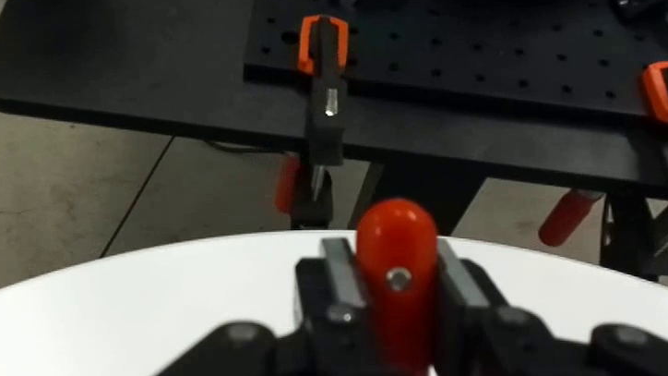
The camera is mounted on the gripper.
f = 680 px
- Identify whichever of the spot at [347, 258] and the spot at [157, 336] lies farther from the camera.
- The spot at [157, 336]
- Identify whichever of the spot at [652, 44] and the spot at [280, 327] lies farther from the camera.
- The spot at [652, 44]
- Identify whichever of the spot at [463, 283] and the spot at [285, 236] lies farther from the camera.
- The spot at [285, 236]
